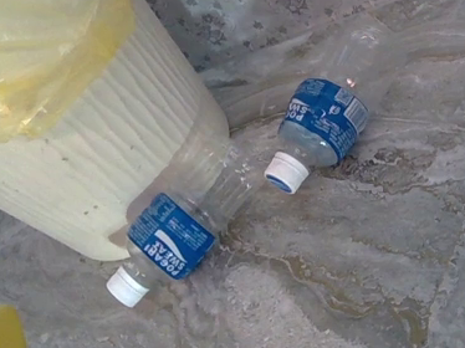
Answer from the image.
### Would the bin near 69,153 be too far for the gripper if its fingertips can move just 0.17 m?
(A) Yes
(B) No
(A) Yes

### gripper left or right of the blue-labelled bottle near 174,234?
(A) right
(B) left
(A) right

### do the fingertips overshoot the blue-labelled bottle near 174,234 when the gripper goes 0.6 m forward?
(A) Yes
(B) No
(A) Yes

